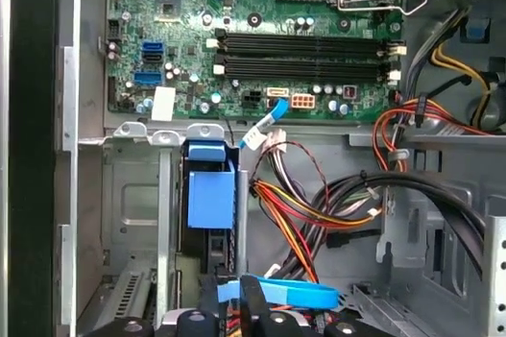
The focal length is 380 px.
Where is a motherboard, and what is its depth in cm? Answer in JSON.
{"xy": [228, 16], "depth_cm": 31.5}
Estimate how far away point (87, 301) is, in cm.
26.6
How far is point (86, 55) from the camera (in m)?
0.267
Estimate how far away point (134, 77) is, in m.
0.311
